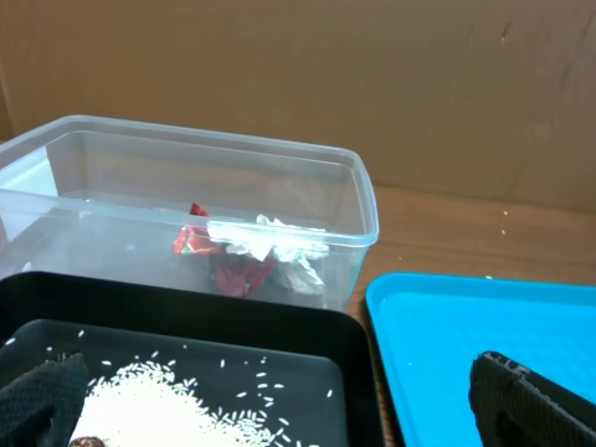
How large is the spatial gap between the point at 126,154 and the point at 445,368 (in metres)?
0.370

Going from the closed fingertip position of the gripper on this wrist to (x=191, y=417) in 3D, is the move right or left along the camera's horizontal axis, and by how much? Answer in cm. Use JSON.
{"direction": "left", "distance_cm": 6.3}

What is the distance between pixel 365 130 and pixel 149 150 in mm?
304

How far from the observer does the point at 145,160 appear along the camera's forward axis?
42.8 cm

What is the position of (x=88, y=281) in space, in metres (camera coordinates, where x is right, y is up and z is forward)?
(-0.154, -0.042, 0.288)

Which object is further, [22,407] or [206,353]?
[206,353]

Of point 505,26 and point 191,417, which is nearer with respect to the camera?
point 191,417

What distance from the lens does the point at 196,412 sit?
257mm

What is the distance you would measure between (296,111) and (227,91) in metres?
0.099

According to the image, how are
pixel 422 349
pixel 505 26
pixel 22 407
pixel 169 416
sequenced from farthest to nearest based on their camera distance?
pixel 505 26, pixel 422 349, pixel 169 416, pixel 22 407

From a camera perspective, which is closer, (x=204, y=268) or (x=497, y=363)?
(x=497, y=363)

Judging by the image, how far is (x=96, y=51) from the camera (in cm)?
53.3

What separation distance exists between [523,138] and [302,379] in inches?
19.33

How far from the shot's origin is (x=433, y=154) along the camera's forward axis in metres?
0.597

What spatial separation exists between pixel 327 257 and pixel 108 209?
155 millimetres

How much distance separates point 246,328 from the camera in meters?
0.303

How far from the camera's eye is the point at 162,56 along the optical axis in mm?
535

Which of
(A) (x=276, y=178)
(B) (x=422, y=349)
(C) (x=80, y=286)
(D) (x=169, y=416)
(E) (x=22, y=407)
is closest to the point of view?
(E) (x=22, y=407)

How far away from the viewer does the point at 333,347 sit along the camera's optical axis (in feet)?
1.003

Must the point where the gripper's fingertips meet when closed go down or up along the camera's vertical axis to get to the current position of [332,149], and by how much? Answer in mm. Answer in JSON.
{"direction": "up", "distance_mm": 109}

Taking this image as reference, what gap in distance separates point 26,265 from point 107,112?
0.335 m

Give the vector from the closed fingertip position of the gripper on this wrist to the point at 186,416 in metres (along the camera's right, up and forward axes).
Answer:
(-0.067, -0.090, 0.159)

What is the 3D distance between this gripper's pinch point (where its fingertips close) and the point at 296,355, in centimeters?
22.7

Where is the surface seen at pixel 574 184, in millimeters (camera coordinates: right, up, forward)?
(415, 59, 620)

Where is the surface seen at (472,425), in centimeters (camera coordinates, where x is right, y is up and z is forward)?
(12.1, -14.0, 28.2)

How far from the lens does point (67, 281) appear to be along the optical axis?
0.945ft

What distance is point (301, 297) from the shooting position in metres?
0.316
